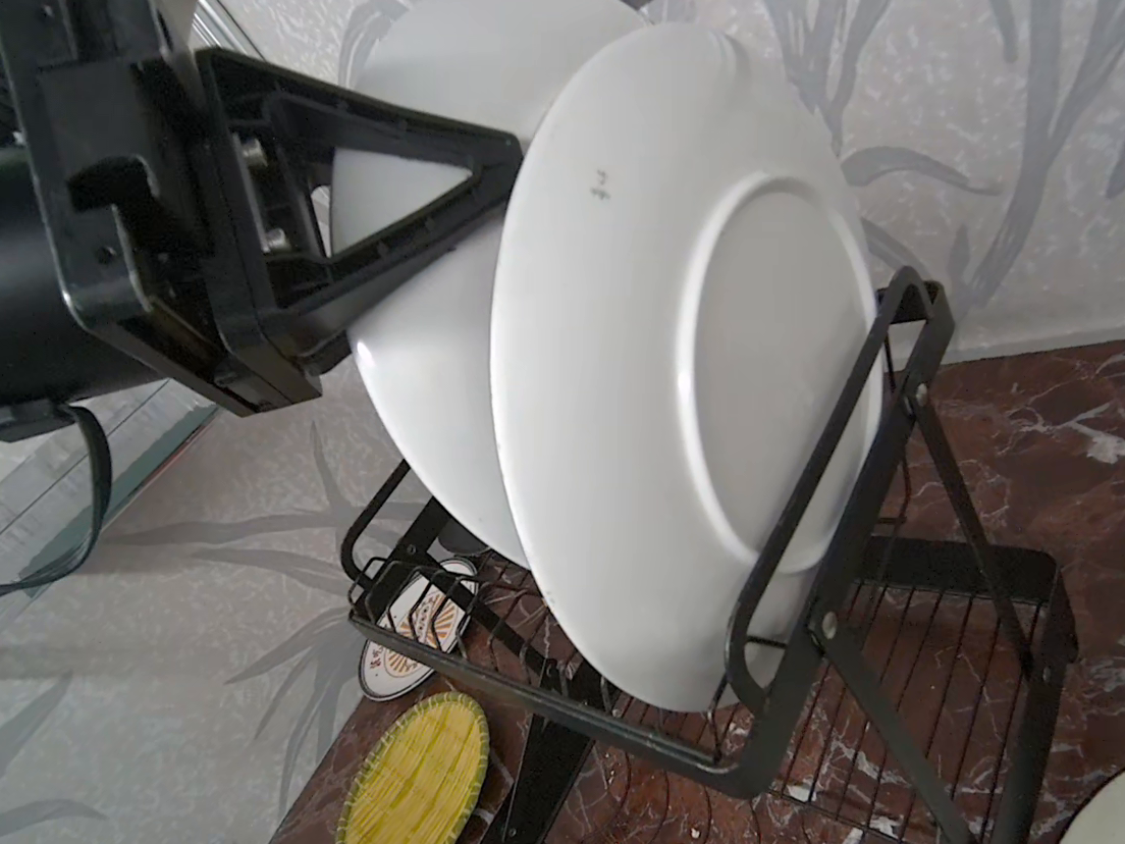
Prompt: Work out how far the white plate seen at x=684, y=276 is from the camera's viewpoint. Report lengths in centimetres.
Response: It's 17.7 centimetres away.

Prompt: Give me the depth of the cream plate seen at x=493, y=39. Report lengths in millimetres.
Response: The cream plate seen at x=493, y=39 sits about 200 millimetres away.

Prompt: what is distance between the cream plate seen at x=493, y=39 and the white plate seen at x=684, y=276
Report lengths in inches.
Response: 3.6 inches

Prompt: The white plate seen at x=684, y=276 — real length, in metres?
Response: close to 0.163 metres

